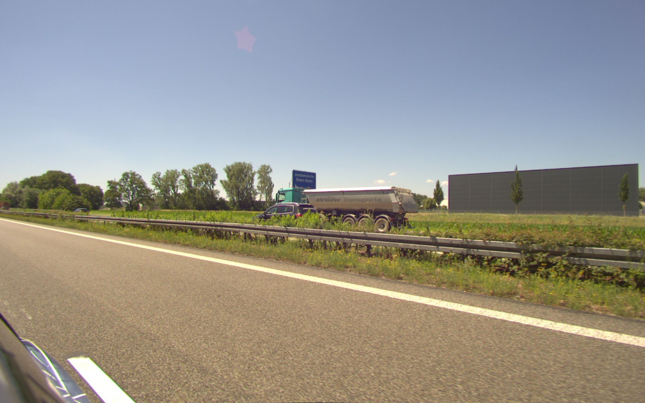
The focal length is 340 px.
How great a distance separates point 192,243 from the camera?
12.6m

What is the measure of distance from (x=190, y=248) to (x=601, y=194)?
7492 cm

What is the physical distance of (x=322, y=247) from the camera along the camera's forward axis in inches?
389

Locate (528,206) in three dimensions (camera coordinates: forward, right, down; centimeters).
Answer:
(6873, 4328, 120)

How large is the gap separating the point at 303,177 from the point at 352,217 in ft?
84.1

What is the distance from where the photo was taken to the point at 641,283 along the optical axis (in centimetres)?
532

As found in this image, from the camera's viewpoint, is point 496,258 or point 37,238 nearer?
point 496,258

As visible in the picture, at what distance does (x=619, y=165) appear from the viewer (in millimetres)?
59654

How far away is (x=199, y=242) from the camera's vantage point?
12051 mm

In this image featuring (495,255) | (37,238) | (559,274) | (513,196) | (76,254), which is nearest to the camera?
(559,274)

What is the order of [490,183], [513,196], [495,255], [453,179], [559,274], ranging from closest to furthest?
[559,274], [495,255], [513,196], [490,183], [453,179]

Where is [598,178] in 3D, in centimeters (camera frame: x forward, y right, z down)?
(6156, 5151, -399)

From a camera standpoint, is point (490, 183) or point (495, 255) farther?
point (490, 183)

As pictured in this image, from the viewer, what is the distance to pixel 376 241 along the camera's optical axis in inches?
335

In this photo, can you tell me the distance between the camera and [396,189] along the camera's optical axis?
21001 mm

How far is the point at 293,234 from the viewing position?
10464 mm

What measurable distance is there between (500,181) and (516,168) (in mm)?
14677

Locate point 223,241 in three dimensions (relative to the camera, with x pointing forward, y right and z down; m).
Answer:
(13.55, -3.80, 1.61)

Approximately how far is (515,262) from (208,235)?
11259mm

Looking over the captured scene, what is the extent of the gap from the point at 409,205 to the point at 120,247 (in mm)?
15433

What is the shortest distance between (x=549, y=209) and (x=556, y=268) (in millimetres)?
73274

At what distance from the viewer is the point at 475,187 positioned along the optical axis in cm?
7569

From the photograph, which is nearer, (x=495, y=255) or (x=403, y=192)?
(x=495, y=255)
